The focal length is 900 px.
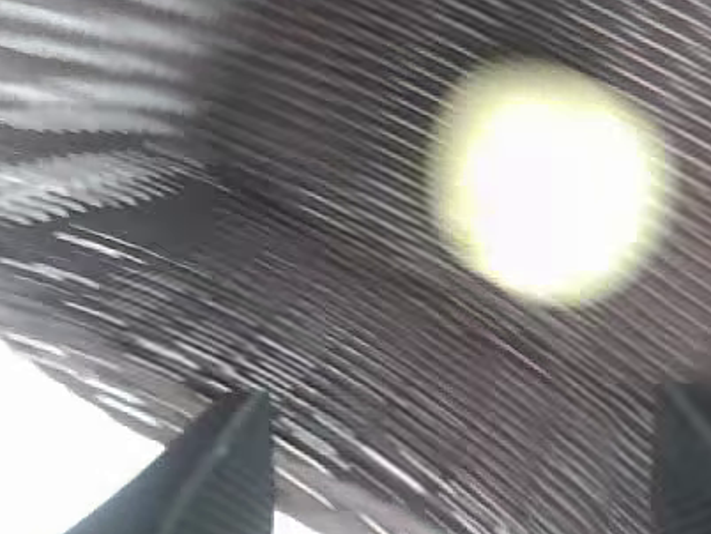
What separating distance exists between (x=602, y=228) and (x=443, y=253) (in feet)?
0.16

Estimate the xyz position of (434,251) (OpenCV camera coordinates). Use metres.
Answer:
(0.025, -0.005, 0.284)

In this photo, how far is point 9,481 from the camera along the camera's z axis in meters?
0.35

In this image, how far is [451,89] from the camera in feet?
0.93

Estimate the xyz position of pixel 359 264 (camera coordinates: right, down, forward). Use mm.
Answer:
(1, -1, 291)

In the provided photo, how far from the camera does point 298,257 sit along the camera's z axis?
29.5cm

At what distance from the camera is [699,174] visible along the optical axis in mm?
256

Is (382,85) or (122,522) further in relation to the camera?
(382,85)

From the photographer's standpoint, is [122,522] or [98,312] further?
[98,312]

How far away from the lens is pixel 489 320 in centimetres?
27.6

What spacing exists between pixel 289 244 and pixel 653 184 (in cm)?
11.6

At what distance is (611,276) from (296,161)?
0.11m

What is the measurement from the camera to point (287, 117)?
11.76 inches

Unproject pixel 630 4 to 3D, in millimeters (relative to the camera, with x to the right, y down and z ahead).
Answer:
(83, -80, 266)

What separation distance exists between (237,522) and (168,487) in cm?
1.6

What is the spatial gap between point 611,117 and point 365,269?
9.0 centimetres

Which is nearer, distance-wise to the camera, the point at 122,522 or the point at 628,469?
the point at 122,522

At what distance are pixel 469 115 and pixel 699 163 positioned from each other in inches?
2.82

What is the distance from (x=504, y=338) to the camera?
10.79 inches

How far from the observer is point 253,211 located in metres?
0.30

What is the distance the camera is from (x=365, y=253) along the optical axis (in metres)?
0.29
